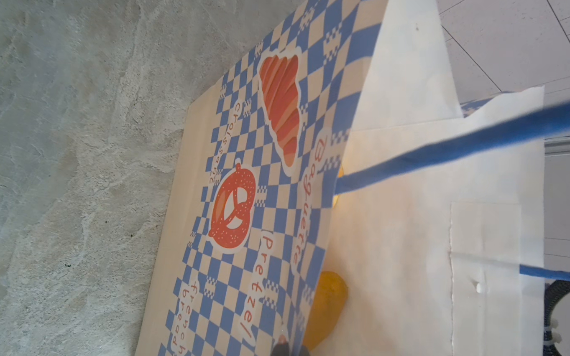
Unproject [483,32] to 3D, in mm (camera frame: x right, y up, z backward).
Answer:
(340, 233, -479)

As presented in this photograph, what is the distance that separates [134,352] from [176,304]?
0.121m

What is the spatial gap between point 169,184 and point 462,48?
0.555m

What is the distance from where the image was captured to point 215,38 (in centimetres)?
33.3

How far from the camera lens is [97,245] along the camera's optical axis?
0.274 m

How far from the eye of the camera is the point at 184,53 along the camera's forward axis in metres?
0.316

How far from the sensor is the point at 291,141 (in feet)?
0.441

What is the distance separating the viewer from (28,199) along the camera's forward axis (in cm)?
24.9

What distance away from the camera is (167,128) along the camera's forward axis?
1.007 feet

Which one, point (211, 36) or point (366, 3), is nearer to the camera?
point (366, 3)

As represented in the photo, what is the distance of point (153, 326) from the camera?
0.822ft

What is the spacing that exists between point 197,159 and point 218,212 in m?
0.083

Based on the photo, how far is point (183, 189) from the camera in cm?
27.3

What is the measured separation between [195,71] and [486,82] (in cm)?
58.6

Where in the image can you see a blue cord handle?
(505, 129)

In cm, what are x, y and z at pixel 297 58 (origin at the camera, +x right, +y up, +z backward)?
(0.6, 5.4, -13.8)

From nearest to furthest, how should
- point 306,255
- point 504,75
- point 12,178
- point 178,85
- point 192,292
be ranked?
point 306,255, point 192,292, point 12,178, point 178,85, point 504,75

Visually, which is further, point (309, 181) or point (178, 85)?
point (178, 85)
